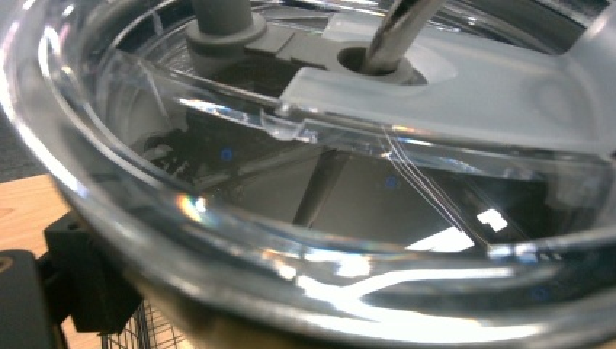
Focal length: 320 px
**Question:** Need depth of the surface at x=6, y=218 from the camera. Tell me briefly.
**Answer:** The surface at x=6, y=218 is at a depth of 29.3 cm.

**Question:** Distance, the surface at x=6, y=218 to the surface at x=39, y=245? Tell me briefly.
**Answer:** A string stretched from the surface at x=6, y=218 to the surface at x=39, y=245 would measure 4.8 cm.

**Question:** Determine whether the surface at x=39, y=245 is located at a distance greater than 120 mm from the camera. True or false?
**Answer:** True

